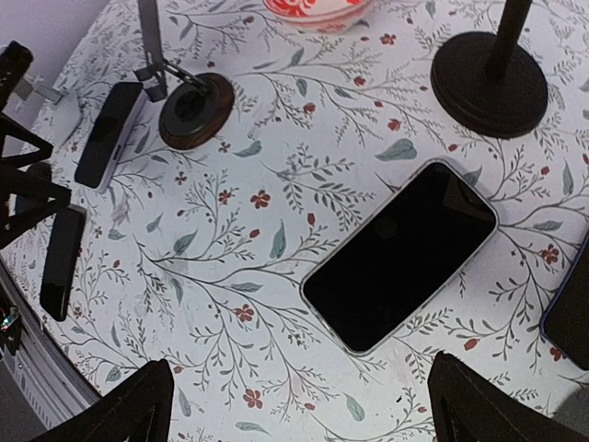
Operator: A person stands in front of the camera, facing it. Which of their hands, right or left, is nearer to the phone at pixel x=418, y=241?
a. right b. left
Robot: b.
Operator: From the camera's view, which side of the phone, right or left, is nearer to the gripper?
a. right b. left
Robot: b.
